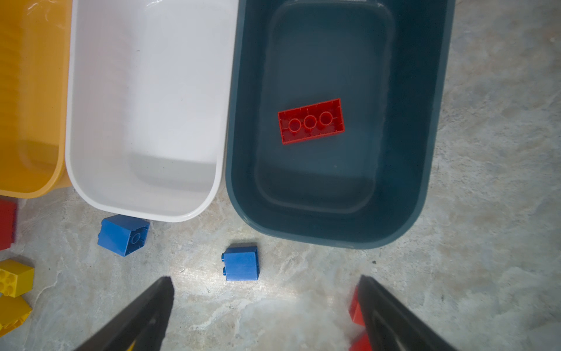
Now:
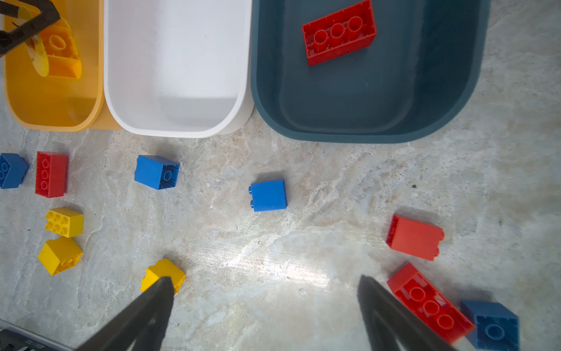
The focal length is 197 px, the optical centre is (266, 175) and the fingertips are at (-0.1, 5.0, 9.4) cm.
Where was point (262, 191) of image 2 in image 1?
[234, 262]
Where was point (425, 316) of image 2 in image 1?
out of view
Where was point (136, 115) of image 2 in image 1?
[103, 186]
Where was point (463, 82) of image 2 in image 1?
[416, 193]
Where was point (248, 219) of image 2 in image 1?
[220, 284]
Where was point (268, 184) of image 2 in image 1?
[240, 255]
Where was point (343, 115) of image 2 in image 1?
[313, 193]
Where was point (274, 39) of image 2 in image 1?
[250, 120]
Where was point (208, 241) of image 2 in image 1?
[178, 304]
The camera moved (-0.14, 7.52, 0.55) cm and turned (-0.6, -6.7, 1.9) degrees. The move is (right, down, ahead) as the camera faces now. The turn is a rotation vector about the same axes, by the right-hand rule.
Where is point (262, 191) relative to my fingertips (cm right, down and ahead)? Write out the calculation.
Match in image 1: (234, 262)
Lens distortion: small, but non-square pixels can throw off triangulation
Depth: about 22.9 cm
Right of the camera = (x - centre x) * depth / focal length = (262 - 266) * 22.9 / 197 = -0.5 cm
Down from the camera = (y - centre y) * depth / focal length = (191 - 175) * 22.9 / 197 = 1.9 cm
Offset = (right, down, depth) - fingertips = (-0.5, 1.9, 22.9) - (-0.1, 5.0, 9.4) = (-0.4, -3.1, 13.5) cm
Between the fingers? no
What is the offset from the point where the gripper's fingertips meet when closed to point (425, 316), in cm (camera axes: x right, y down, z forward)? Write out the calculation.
Match in image 1: out of view, so can't triangulate
Depth: about 19.1 cm
Right of the camera: about 15.6 cm
Down from the camera: about 12.8 cm
Offset = (right, down, depth) - fingertips = (15.6, 12.8, 19.1) - (-0.1, 5.0, 9.4) = (15.7, 7.8, 9.7) cm
Between the fingers? no
